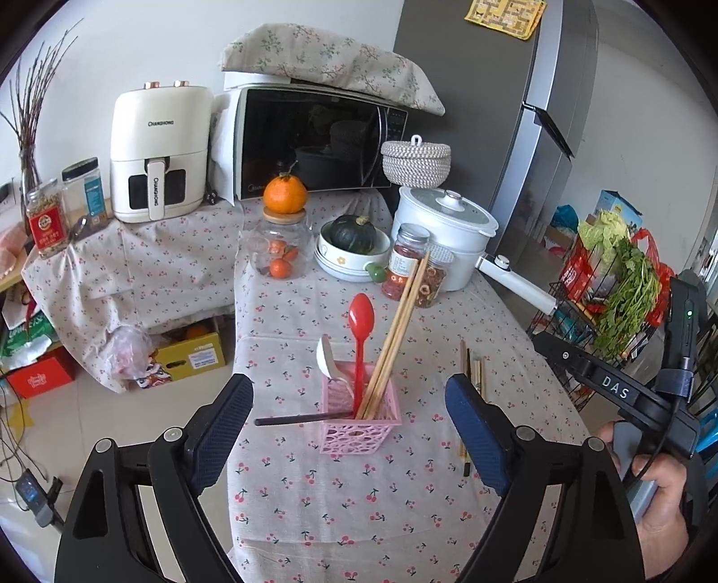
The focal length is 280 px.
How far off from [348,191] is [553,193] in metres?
0.985

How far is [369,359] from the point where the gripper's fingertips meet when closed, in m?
0.307

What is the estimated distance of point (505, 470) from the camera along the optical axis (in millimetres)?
59

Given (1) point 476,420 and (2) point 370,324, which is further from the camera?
(2) point 370,324

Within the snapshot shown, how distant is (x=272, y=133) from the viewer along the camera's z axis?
468 mm

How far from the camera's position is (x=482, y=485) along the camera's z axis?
0.280m

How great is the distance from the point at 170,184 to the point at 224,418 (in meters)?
0.562

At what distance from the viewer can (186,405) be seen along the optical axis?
59.2 centimetres

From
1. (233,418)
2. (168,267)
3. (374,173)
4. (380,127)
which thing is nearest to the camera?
(233,418)

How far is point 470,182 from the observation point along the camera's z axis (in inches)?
28.99

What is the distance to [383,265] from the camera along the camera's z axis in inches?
21.69

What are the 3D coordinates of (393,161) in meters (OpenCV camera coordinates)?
(0.097, -0.324, 0.567)

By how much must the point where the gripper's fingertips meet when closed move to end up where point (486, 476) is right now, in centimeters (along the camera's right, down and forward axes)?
(4.3, 2.0, -6.3)

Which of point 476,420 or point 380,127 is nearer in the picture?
point 476,420

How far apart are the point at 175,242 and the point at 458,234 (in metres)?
0.597

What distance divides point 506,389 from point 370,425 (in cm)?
32.0

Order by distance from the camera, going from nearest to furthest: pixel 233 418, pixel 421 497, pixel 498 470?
pixel 498 470, pixel 233 418, pixel 421 497

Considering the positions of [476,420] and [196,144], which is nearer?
[476,420]

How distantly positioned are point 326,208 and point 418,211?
30.5cm

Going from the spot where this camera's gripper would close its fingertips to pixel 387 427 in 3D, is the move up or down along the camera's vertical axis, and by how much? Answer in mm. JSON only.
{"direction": "down", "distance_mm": 91}

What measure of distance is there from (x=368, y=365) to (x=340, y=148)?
54.1cm

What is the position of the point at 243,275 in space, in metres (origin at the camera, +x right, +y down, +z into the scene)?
(-0.229, -0.059, 0.557)

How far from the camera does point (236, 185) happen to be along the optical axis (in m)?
0.511

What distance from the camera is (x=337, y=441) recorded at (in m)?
0.275

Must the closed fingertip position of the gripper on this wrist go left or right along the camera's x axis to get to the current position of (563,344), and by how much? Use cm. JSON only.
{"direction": "right", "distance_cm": 17.7}

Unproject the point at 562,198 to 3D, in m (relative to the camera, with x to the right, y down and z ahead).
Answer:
(2.125, -1.046, 2.007)

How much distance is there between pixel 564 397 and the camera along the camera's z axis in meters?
0.406
